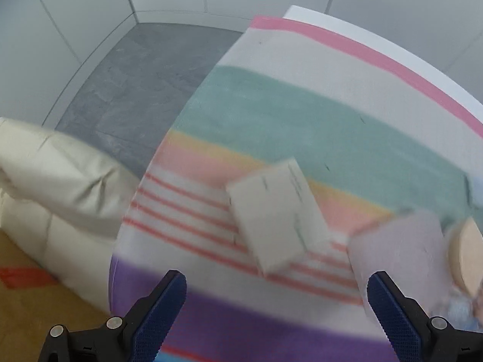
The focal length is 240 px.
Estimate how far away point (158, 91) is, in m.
0.68
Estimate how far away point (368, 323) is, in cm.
16.2
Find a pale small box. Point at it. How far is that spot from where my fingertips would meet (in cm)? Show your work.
Where the fingertips would meet: pixel (276, 267), depth: about 13.1 cm
Pale small box: pixel (277, 213), depth: about 15.9 cm
Ahead = object depth - fingertip depth = 15.9 - 13.1 = 2.8 cm
Right of the fingertips: about 0.1 cm
Down from the fingertips: about -2.9 cm
Distance = sqrt(ahead^2 + right^2 + down^2) = sqrt(2.8^2 + 0.1^2 + (-2.9)^2) = 4.0 cm
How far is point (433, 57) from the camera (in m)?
0.55
